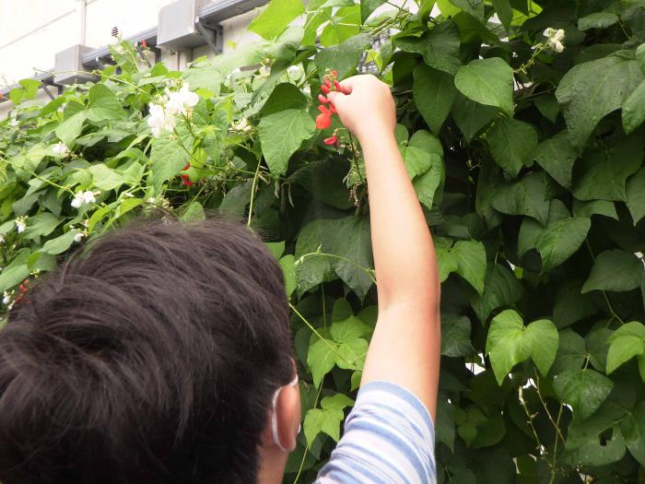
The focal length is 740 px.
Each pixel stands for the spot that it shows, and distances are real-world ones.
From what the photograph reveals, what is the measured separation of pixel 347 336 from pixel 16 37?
3851mm

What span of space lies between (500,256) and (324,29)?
0.48m

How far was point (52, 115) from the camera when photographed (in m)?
2.16

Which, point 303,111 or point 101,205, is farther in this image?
point 101,205

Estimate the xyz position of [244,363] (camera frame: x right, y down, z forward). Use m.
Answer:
(-0.06, 0.10, 0.60)

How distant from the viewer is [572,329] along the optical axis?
1126 millimetres

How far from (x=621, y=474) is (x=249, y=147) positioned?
786 mm

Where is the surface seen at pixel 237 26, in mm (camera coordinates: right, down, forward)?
(-315, -798, 2721)

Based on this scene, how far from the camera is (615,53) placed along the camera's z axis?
40.0 inches

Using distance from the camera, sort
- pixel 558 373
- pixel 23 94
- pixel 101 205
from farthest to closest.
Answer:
pixel 23 94
pixel 101 205
pixel 558 373

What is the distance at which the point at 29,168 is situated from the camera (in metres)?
1.89

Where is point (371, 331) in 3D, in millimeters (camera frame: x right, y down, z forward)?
(78, 141, 1160)

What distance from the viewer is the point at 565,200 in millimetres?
1112

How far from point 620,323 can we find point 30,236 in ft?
4.45

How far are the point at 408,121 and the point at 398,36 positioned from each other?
0.14 m

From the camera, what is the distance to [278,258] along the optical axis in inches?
47.7

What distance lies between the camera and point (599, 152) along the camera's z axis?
3.50ft

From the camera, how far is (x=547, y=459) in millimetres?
1186

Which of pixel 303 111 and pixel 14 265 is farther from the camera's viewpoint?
pixel 14 265

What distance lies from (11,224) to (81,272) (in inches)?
56.8

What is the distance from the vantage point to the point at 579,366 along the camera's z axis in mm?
1041

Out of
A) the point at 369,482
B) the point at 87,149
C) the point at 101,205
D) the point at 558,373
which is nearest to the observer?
the point at 369,482

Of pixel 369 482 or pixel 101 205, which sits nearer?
pixel 369 482
